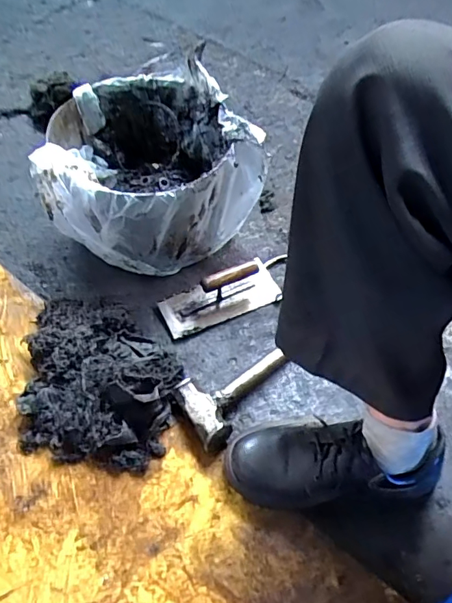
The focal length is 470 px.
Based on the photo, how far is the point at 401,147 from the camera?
1.070ft

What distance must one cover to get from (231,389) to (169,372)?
0.299 ft

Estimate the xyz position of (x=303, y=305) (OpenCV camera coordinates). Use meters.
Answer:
(0.083, 0.004, 0.500)

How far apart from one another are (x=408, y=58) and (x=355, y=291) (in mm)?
202

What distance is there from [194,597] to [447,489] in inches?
13.80

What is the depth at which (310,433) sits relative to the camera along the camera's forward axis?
1.900ft

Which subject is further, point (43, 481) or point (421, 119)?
point (43, 481)

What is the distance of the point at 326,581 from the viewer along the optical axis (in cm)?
55.4

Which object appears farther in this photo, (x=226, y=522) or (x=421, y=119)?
(x=226, y=522)

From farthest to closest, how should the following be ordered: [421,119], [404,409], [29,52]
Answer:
[29,52], [404,409], [421,119]

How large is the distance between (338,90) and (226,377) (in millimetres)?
456

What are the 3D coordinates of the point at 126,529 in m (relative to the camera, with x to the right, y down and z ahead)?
(-0.124, 0.284, 0.581)

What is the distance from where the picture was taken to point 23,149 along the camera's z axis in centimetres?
95.8

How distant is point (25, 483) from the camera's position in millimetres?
611

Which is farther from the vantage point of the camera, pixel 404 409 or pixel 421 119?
pixel 404 409

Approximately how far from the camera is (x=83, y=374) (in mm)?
633

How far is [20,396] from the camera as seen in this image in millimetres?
656

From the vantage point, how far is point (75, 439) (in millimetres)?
611

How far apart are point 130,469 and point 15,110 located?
832mm

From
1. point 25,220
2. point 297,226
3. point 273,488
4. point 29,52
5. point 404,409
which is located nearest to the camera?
point 297,226

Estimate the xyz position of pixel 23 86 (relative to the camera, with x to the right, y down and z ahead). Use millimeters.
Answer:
(-474, -505, 1097)

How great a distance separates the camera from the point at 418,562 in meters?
0.569

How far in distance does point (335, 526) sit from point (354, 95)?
50.3 centimetres
